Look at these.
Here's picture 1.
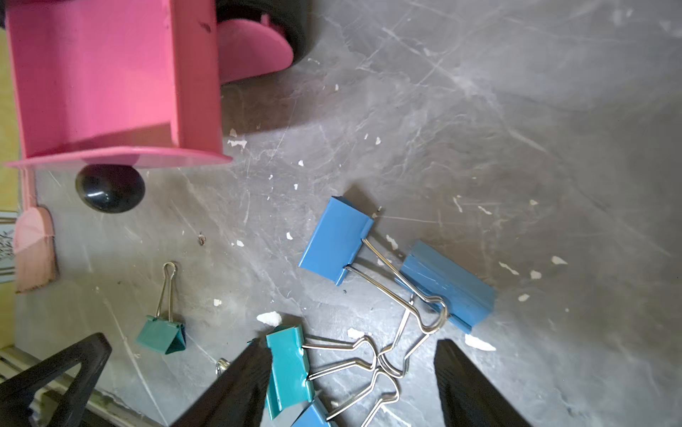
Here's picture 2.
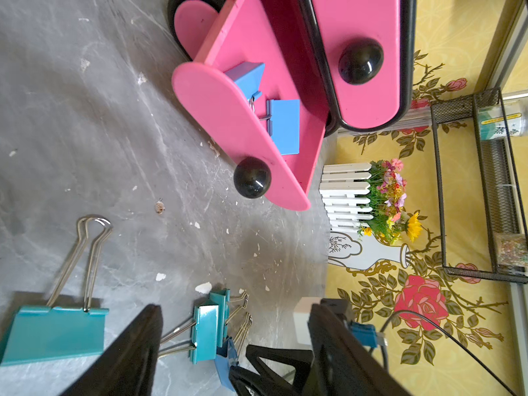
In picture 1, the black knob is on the left.
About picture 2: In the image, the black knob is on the right.
